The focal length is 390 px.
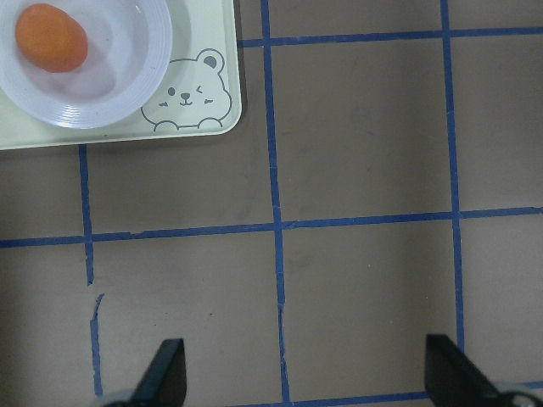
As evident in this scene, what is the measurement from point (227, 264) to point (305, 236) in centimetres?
10.9

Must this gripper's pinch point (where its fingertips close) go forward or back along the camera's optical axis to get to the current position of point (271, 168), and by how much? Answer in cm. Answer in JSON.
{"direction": "forward", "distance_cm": 35.5}

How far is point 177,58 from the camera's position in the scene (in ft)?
1.654

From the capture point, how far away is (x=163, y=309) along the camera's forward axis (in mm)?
513

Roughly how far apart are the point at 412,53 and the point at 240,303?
1.305 feet

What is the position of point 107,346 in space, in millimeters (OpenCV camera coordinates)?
(-215, 185, 511)

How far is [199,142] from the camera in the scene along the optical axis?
0.510 meters

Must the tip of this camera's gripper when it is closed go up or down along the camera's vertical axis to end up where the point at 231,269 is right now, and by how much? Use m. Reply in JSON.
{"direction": "down", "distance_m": 0.028}

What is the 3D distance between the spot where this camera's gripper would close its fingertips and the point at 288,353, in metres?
0.389

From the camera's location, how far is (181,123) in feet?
1.660

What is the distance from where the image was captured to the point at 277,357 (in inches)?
20.58

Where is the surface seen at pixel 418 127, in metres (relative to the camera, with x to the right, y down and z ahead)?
(0.192, -0.100, 0.521)

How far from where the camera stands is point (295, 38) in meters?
0.511

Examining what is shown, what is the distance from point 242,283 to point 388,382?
0.780ft

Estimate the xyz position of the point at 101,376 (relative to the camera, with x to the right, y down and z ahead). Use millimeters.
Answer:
(-224, 226, 512)

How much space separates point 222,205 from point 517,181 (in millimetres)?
394

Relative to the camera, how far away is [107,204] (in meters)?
0.503

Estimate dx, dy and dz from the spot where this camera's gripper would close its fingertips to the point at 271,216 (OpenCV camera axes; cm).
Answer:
(-1.5, -4.0, 35.7)

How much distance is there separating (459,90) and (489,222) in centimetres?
18.1

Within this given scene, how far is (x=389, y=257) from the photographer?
1.721ft

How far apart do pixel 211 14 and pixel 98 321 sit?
0.420 m

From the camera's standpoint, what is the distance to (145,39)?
1.645 ft
